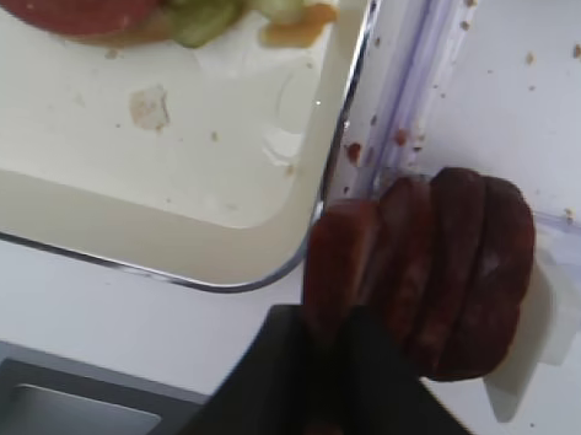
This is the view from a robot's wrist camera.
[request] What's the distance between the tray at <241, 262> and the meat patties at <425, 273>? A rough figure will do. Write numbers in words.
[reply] seven centimetres
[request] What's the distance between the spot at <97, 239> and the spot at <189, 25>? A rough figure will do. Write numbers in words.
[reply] seven centimetres
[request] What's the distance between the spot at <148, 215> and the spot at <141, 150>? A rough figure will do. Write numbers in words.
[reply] two centimetres
